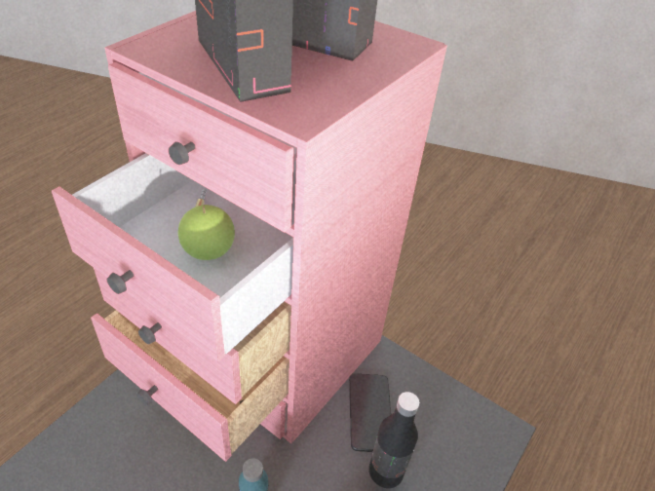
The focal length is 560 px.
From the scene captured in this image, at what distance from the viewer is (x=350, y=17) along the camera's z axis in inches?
25.71

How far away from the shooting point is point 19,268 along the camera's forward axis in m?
2.286

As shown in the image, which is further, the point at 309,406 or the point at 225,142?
the point at 309,406

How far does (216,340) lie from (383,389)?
539 mm

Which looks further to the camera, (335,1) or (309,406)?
(309,406)

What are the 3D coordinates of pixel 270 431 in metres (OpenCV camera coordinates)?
(-0.102, 0.332, 0.995)

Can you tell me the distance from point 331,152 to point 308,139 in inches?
2.20

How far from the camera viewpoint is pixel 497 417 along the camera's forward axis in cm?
107.0

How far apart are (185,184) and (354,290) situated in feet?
1.044

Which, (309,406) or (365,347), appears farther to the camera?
(365,347)

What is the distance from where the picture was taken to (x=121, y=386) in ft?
3.450

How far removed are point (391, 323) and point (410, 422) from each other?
4.579 ft

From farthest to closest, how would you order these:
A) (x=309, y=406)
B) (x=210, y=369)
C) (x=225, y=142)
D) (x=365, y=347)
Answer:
(x=365, y=347), (x=309, y=406), (x=210, y=369), (x=225, y=142)

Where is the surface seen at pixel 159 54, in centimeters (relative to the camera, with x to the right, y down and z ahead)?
(-20.6, -23.5, 67.5)

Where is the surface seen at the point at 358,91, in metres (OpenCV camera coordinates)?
(0.034, -0.174, 0.636)

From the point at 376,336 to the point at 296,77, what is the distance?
628mm

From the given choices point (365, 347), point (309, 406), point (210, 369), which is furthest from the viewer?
point (365, 347)

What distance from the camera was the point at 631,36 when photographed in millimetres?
2536

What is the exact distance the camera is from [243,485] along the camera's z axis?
32.74 inches

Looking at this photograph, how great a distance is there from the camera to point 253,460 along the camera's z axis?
32.58 inches

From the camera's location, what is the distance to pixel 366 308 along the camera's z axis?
988 millimetres

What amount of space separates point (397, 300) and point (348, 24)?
1740 millimetres

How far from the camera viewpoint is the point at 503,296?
236.9cm
